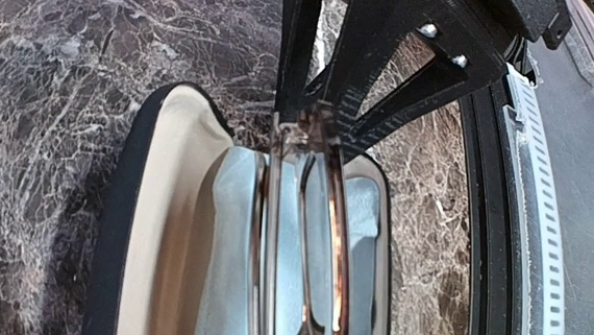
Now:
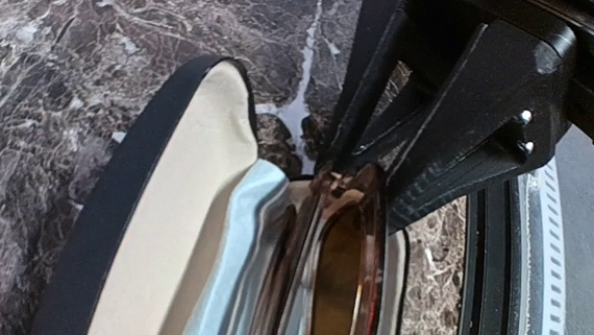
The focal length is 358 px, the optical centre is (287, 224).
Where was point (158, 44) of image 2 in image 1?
[195, 48]
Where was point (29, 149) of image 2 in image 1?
[100, 150]
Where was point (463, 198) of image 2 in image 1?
[461, 156]
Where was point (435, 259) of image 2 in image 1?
[444, 209]
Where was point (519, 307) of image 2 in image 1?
[520, 246]
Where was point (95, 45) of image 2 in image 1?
[139, 53]
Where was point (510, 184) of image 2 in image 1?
[500, 139]
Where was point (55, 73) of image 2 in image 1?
[109, 81]
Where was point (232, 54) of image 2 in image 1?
[259, 52]
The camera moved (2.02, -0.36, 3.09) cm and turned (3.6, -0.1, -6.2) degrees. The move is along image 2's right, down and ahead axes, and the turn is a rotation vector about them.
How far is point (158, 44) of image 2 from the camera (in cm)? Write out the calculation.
Same point in image 1: (195, 48)
Lens distortion: too large to triangulate
Depth by eye: about 14.0 cm
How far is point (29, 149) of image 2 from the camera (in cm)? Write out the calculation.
Same point in image 1: (100, 150)
Lens distortion: too large to triangulate
Depth by eye: about 10.8 cm
